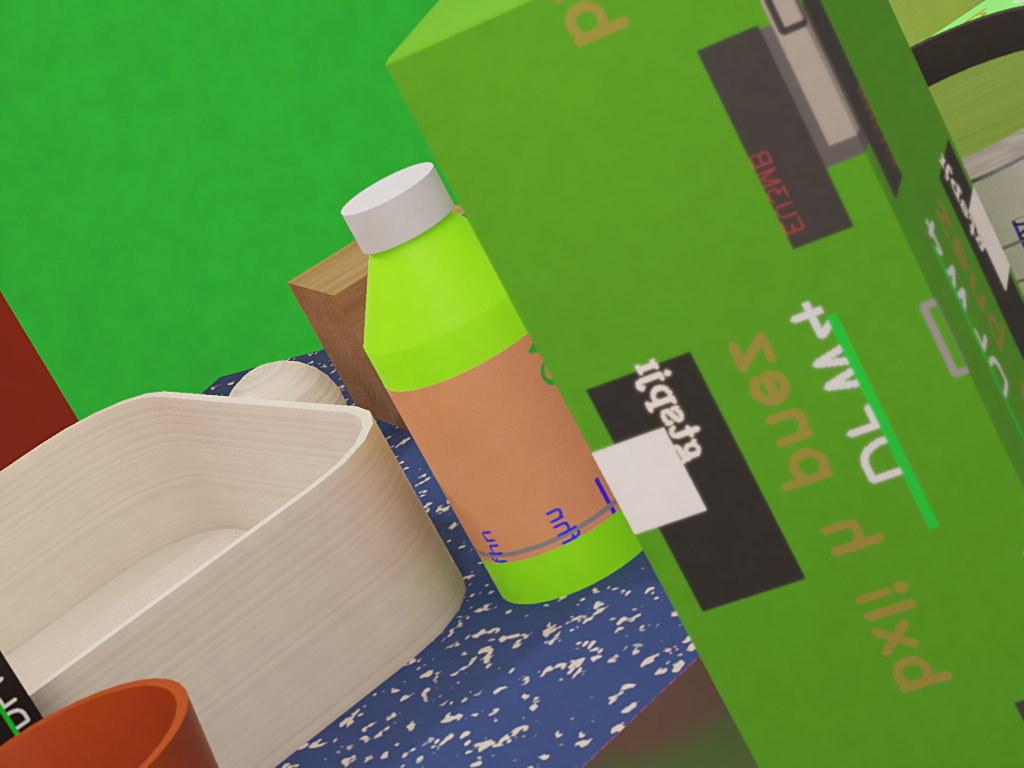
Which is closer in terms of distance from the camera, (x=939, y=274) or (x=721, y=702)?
(x=939, y=274)

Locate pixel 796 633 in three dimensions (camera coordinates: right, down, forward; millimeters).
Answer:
(54, 47, 463)

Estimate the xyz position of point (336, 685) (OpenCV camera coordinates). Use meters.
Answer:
(-0.052, 0.089, 0.718)

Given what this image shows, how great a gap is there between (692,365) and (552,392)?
261mm

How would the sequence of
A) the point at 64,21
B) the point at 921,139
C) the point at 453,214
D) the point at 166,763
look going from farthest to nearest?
the point at 64,21 → the point at 453,214 → the point at 166,763 → the point at 921,139

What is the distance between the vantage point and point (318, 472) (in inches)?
31.98

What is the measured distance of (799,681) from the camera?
1.533ft

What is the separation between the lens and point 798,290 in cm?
43.2

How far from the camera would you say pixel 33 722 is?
62.4 cm

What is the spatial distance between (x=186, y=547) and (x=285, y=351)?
3428 mm

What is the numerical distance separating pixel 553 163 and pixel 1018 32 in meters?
0.277

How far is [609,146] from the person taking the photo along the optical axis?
16.86 inches

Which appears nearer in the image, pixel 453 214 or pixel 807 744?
pixel 807 744

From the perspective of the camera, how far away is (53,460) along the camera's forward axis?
914 mm

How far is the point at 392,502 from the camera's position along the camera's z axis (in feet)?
2.407

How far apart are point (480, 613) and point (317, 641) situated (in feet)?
0.174

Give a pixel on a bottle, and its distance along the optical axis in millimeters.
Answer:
[481,396], 697 millimeters

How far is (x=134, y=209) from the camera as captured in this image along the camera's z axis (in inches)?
165.04
